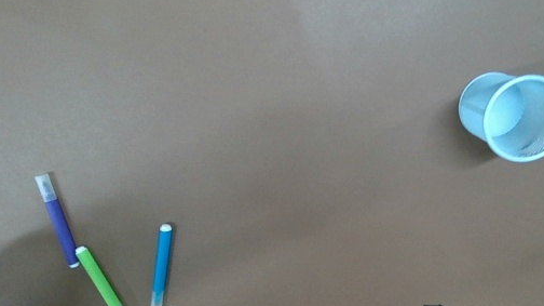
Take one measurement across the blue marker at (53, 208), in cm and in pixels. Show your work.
Real size ≈ 13.0 cm
Edge pixels: (41, 175), (76, 266)
Apparent size = √((76 − 41)² + (266 − 175)²) = 97 px
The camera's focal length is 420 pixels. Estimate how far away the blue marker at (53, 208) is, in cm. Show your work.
Depth = focal length × real size / apparent size = 420 × 13.0 / 97 = 56.3 cm
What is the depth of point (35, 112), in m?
0.523
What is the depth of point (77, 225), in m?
0.561
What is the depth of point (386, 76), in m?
0.512
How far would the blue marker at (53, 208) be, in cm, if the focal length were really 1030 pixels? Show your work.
Depth = focal length × real size / apparent size = 1030 × 13.0 / 97 = 138.0 cm
